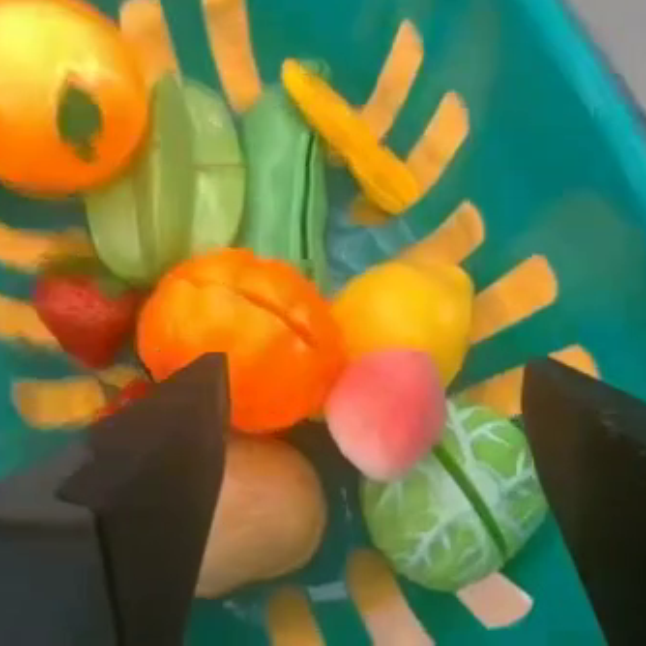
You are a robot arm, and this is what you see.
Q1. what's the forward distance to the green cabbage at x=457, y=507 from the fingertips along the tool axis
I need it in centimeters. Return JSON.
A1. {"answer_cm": 4.4}

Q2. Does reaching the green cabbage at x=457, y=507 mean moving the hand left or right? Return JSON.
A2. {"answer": "right"}

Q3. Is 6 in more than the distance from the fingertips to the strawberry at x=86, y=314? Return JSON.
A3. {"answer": true}

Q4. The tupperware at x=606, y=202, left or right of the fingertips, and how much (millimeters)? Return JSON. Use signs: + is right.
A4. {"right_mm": 61}

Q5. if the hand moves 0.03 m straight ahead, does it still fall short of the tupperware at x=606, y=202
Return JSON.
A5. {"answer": true}

